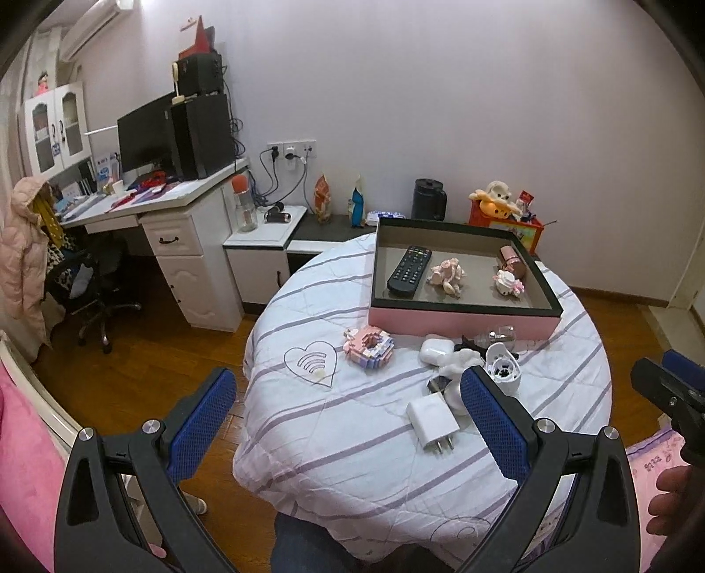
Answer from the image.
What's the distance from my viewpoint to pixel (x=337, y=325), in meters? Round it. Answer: I'd estimate 0.36 meters.
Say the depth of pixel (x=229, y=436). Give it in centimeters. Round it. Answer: It's 88 centimeters away.
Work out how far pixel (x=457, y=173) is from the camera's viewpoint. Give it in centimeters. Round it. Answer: Approximately 114 centimeters.
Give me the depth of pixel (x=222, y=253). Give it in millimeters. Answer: Estimated at 1119 millimeters.
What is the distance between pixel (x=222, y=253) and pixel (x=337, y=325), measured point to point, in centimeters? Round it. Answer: The distance is about 95 centimeters.
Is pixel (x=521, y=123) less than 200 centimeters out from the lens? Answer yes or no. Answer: yes
